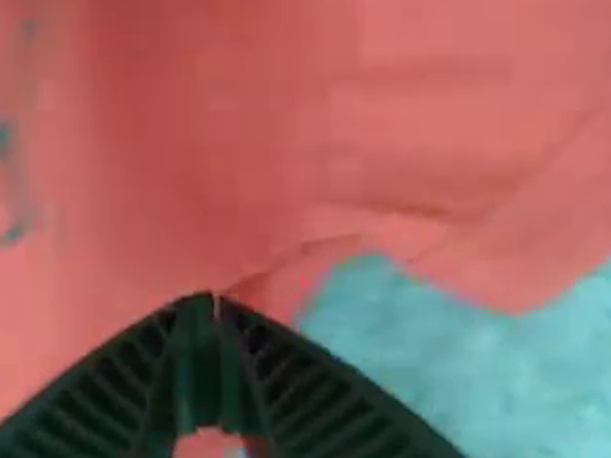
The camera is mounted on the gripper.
**Would you say the point at (212, 443) is behind the point at (566, 18), depth-wise, from the camera's view? Write 1 for yes and 0 for no.**
1

**In this picture, how far from the camera is the point at (161, 451)? (in inches)**
About 4.4 inches

**Which one is more in the foreground, the point at (23, 437) or the point at (155, 245)?**
The point at (23, 437)

**Camera-to-point at (447, 302) range? (in inches)**
About 8.1 inches

**camera to the point at (285, 123) distance pls
(in inches)**
About 7.6 inches

